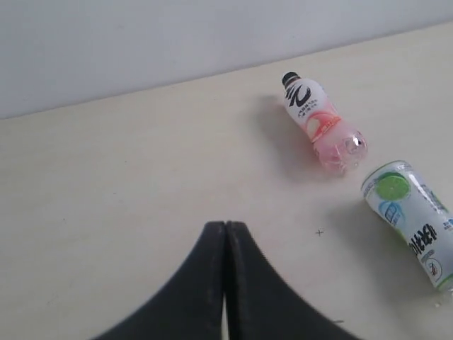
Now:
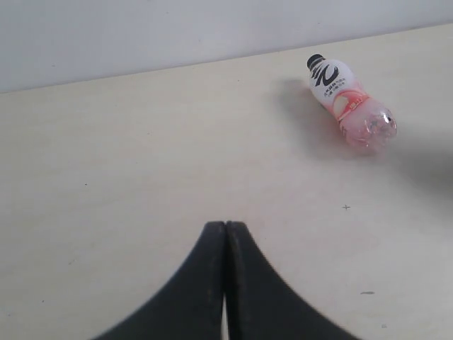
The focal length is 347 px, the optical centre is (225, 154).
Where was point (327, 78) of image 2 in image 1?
[300, 99]
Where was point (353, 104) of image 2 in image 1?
[324, 127]
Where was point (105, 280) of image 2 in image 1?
[81, 324]
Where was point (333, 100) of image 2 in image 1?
[306, 121]
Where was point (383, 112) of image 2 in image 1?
[354, 135]
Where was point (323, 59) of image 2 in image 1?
[297, 77]
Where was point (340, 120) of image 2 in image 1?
[313, 142]
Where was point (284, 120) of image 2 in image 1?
[260, 142]
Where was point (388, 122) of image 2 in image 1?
[358, 145]
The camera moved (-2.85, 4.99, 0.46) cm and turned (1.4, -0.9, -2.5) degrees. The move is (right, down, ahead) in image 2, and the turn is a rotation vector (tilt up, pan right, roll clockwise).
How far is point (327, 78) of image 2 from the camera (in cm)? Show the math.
Same point in image 1: (300, 99)
Lens distortion: small
Without the rotation = (300, 99) rotated by (-1.4, 0.9, 2.5) degrees = (308, 111)
Parallax in y = 111 - 78 = 33 px
Pixels from centre = 111 - 154 = -43 px
Depth = (focal length * move down - pixels from centre * move ahead) / parallax = (347 * 4.99 - (-43) * 0.46) / 33 = (1731.53 - (-19.78)) / 33 = 1751.31 / 33 = 53.1 cm
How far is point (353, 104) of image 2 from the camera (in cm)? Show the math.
Same point in image 1: (324, 127)
Lens distortion: small
Without the rotation = (324, 127) rotated by (-1.4, 0.9, 2.5) degrees = (331, 140)
Parallax in y = 140 - 104 = 36 px
Pixels from centre = 140 - 154 = -14 px
Depth = (focal length * move down - pixels from centre * move ahead) / parallax = (347 * 4.99 - (-14) * 0.46) / 36 = (1731.53 - (-6.44)) / 36 = 1737.97 / 36 = 48.3 cm
